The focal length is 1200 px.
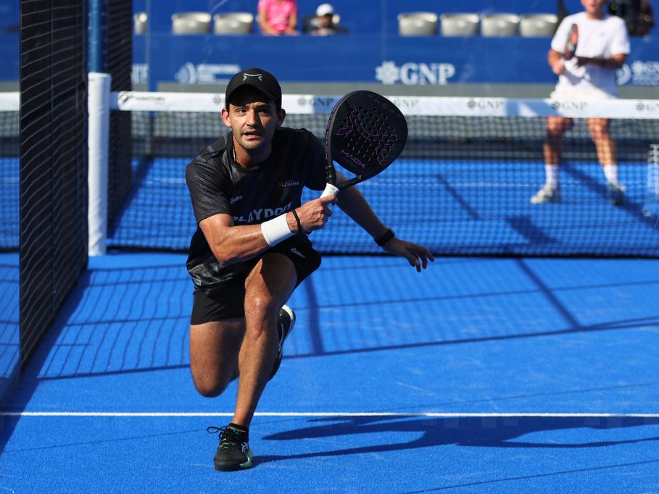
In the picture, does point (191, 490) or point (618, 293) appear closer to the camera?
point (191, 490)

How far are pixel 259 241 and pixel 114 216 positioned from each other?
6419 mm

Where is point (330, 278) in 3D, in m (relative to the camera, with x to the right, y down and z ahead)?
(0.01, 0.24, 9.06)

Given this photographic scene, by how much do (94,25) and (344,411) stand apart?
517cm

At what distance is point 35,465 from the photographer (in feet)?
16.3

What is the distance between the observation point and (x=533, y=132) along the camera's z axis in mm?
15219

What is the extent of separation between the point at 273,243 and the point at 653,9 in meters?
11.6

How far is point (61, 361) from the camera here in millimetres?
6628

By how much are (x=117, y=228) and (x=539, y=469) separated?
20.7 ft

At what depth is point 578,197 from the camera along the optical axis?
1253 centimetres

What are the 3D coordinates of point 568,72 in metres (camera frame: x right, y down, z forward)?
(2.34, -1.71, 11.82)

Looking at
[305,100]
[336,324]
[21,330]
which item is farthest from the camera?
[305,100]

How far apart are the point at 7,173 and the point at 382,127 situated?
210 centimetres

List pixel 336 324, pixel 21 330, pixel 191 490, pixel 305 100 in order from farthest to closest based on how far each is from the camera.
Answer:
1. pixel 305 100
2. pixel 336 324
3. pixel 21 330
4. pixel 191 490

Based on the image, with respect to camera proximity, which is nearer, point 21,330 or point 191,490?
point 191,490

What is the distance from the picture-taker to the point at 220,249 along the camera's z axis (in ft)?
15.3

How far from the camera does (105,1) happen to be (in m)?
10.4

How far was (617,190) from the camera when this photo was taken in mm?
12555

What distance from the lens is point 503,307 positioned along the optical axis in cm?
816

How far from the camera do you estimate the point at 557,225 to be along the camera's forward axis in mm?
11162

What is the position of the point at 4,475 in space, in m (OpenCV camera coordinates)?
(-1.31, 0.93, 4.84)

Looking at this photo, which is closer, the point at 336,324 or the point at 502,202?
the point at 336,324

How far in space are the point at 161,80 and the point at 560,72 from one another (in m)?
5.24
